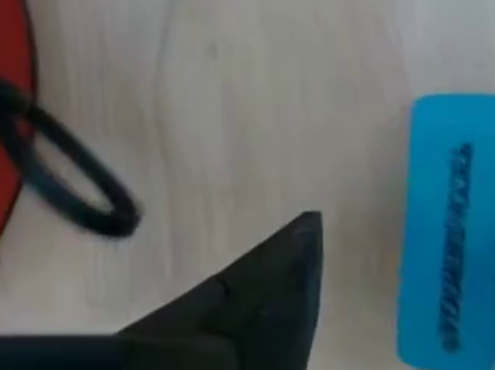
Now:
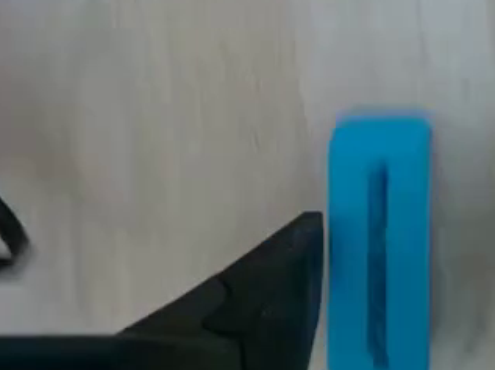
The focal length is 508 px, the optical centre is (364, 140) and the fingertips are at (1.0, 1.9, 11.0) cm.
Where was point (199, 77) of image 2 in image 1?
[291, 45]
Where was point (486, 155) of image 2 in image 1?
out of view
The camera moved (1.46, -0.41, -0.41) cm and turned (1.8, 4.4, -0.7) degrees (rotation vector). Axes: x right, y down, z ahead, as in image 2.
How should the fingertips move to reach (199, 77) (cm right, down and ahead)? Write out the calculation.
Same point in image 1: (291, 45)
Lens distortion: small
Corrected for the turn = (291, 45) rotated by (-1.8, -4.4, 0.7) degrees = (252, 59)
Parallax in x = 252 - 199 = 53 px
Pixels from centre = 252 - 364 = -112 px
Depth = (focal length * move right - pixels from centre * move ahead) / parallax = (508 * 1.46 - (-112) * (-0.41)) / 53 = (741.68 - 45.92) / 53 = 695.76 / 53 = 13.1 cm
Right of the camera = (x - centre x) * depth / focal length = (199 - 364) * 13.1 / 508 = -4.3 cm
Down from the camera = (y - centre y) * depth / focal length = (77 - 140) * 13.1 / 508 = -1.6 cm
From the fingertips = (right, down, depth) - fingertips = (-4.3, -1.6, 13.1) - (1.0, 1.9, 11.0) = (-5.3, -3.5, 2.1) cm
Is that point where the fingertips would close? no
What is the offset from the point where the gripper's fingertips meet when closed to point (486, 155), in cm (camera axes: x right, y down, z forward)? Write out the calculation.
Same point in image 1: out of view, so can't triangulate
Depth: about 11.4 cm
Right of the camera = (x - centre x) * depth / focal length = (486 - 364) * 11.4 / 508 = 2.7 cm
Down from the camera = (y - centre y) * depth / focal length = (155 - 140) * 11.4 / 508 = 0.3 cm
From the fingertips = (right, down, depth) - fingertips = (2.7, 0.3, 11.4) - (1.0, 1.9, 11.0) = (1.7, -1.6, 0.4) cm
Is that point where the fingertips would close? maybe
